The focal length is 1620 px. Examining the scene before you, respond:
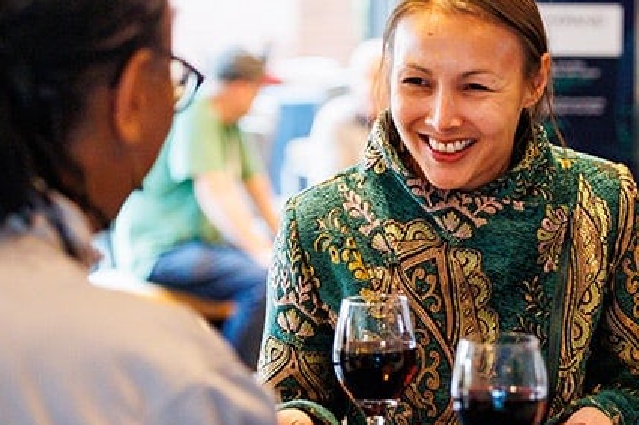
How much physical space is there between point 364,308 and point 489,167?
56 centimetres

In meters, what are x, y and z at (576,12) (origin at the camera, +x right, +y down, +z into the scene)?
(0.91, -0.71, 5.69)

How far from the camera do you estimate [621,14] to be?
5.73 meters

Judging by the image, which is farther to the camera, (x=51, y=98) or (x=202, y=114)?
(x=202, y=114)

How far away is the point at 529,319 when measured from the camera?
96.6 inches

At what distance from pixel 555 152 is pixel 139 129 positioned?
1.28 m

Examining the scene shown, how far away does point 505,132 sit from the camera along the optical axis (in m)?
2.49

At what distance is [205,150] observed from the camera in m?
6.25

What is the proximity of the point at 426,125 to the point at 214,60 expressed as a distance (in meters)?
4.19

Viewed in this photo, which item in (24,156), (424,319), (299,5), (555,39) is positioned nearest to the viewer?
(24,156)

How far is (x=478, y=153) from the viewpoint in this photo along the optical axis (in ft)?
8.13

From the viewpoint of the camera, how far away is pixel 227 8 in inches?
303

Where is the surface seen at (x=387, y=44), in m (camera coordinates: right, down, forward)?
(0.11, -0.27, 2.61)

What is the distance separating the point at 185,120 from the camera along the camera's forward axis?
6.25 meters

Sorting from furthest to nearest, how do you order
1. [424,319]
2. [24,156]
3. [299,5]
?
1. [299,5]
2. [424,319]
3. [24,156]

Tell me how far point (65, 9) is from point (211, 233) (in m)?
4.98

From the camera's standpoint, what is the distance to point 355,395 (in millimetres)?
2047

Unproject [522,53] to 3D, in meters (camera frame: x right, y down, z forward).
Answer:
(0.32, -0.25, 2.53)

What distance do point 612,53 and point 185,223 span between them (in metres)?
1.77

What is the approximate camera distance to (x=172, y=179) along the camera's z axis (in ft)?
20.6

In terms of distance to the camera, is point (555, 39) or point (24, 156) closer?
point (24, 156)

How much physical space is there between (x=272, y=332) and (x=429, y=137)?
0.38 m
